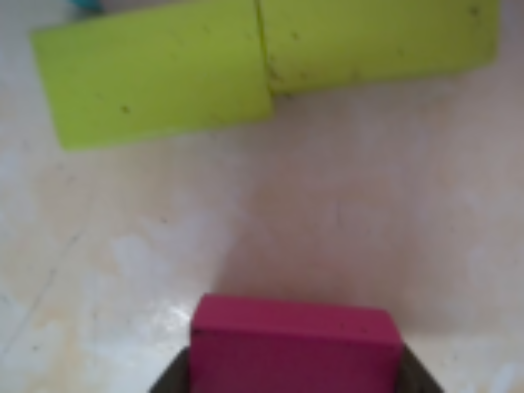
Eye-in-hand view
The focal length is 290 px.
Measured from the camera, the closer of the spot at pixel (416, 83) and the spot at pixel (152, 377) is the spot at pixel (416, 83).
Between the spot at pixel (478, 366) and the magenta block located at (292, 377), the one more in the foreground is the magenta block located at (292, 377).
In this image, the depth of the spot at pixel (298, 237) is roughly 10.2 cm.
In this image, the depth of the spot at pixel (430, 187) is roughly 9.6 cm.
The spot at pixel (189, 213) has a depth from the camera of 10.3 cm.
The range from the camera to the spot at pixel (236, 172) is 9.9 cm.
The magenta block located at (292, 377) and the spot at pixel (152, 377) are 6.4 cm apart.
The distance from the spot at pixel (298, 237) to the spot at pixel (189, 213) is 3.9 cm.
